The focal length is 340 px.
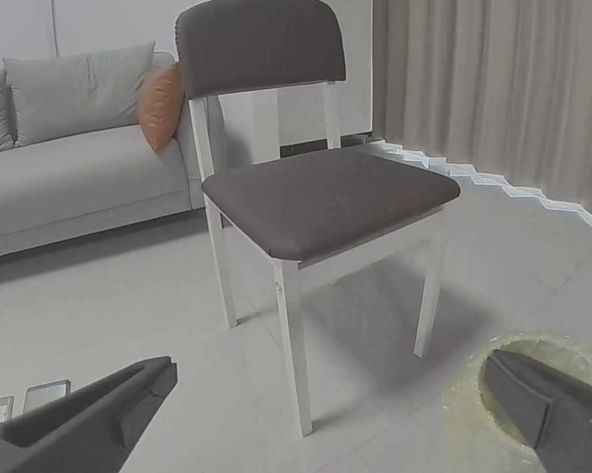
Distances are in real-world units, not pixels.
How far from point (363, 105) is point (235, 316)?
1.983 m

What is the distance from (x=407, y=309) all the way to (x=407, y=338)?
0.110 metres

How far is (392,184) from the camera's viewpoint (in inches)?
22.65

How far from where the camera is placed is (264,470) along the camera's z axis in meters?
0.576

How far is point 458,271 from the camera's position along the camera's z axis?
1059 millimetres

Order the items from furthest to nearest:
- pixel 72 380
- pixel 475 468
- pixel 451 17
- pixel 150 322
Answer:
1. pixel 451 17
2. pixel 150 322
3. pixel 72 380
4. pixel 475 468

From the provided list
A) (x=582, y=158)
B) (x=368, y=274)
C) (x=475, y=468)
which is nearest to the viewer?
(x=475, y=468)

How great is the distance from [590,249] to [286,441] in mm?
1276

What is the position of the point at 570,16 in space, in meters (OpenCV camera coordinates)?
(1.194, -0.927, 1.016)

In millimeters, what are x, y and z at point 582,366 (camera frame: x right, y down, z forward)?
(460, 230, 438)

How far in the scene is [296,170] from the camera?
664mm

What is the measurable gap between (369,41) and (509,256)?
72.83 inches

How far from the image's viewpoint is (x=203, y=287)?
1079 millimetres

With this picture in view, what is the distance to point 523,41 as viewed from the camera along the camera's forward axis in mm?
1288

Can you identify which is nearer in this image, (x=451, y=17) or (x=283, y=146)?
(x=451, y=17)

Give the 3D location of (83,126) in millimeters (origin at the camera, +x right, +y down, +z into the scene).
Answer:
(-973, -472, 1364)

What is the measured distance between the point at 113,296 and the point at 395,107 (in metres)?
2.052

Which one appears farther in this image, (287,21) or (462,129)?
(462,129)

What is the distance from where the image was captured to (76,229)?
1.143 meters

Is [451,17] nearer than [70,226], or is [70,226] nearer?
[70,226]

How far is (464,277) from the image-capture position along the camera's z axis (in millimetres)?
1025

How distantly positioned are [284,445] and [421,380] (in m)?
0.327

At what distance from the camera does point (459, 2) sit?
57.75 inches
